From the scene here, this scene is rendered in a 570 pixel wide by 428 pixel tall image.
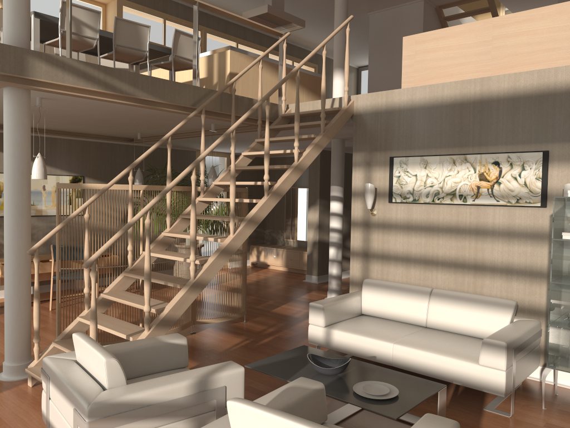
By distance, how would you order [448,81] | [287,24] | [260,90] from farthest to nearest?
1. [287,24]
2. [260,90]
3. [448,81]

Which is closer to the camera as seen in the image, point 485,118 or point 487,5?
point 485,118

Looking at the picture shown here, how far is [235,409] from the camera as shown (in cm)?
201

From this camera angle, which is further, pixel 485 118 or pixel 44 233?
pixel 44 233

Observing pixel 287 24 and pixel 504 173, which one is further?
pixel 287 24

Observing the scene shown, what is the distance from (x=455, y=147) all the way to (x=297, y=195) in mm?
5836

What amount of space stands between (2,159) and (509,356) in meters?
6.86

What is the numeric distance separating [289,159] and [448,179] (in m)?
6.02

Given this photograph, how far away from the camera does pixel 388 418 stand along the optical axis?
3509mm

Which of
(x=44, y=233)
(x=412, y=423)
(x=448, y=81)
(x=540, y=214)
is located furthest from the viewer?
(x=44, y=233)

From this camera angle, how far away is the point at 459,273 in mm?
4779

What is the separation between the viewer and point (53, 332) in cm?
547

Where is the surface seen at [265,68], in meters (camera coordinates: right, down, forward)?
(-0.29, -2.18, 7.43)

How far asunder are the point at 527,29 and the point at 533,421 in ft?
11.0

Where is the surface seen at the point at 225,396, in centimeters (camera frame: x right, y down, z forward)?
(-33, 103, 278)

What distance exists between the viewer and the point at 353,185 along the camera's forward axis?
5.57 metres

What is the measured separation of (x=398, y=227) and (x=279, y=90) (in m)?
2.37

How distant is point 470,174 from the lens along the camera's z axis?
4680 millimetres

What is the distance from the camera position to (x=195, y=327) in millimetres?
5548

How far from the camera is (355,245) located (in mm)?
5561

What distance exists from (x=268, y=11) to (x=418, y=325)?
521cm

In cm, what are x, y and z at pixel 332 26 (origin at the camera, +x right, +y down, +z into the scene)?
(100, -393, 1036)

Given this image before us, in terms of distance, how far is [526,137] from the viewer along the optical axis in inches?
172
